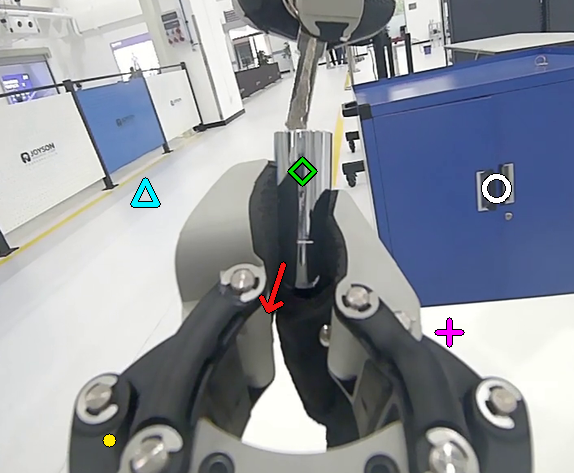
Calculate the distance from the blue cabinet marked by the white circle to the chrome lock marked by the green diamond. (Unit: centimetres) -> distance from the blue cabinet marked by the white circle to the chrome lock marked by the green diamond is roughly 100.8 cm
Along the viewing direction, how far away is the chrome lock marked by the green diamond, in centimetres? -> The camera depth at the chrome lock marked by the green diamond is 11.9 cm.
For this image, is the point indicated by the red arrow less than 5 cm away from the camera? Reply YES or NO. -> NO
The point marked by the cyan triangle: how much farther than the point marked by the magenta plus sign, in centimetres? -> The extra depth of the point marked by the cyan triangle over the point marked by the magenta plus sign is 328.0 cm.
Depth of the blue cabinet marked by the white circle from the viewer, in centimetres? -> Looking through the camera, the blue cabinet marked by the white circle is about 96.7 cm away.
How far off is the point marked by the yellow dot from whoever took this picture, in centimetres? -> From the lens, the point marked by the yellow dot is about 7.1 cm away.
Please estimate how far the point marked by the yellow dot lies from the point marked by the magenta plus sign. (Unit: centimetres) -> The point marked by the yellow dot and the point marked by the magenta plus sign are 47.3 cm apart.
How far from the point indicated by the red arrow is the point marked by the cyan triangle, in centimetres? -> Going straight from the point marked by the cyan triangle to the point indicated by the red arrow covers 392.9 cm.
